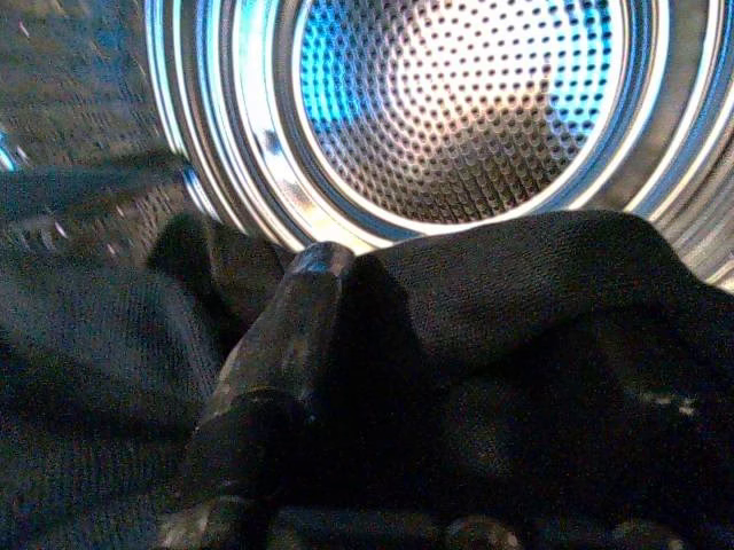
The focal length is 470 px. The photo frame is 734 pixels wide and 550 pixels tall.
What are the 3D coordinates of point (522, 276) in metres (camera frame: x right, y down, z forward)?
(0.025, 0.001, 0.073)

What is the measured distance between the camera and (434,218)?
0.504 m

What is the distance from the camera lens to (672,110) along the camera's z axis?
0.373 metres

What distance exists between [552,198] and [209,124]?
0.370 m

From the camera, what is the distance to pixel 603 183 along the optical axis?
418 mm

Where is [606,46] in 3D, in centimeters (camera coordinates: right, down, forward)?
(20.3, -19.0, 38.8)

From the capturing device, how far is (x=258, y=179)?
53.6 cm

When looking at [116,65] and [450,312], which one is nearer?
[450,312]

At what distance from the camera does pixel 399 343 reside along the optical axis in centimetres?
8.3

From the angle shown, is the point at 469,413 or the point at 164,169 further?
the point at 164,169

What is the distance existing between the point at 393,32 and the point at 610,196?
10.40 inches

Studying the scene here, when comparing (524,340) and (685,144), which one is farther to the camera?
(685,144)

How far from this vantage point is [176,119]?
501 millimetres

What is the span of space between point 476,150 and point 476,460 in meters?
0.427

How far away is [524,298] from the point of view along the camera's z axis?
72 mm

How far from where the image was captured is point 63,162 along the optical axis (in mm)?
448

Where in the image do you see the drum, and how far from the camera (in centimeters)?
(460,104), 45.7 centimeters

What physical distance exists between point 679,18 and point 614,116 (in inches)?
3.13
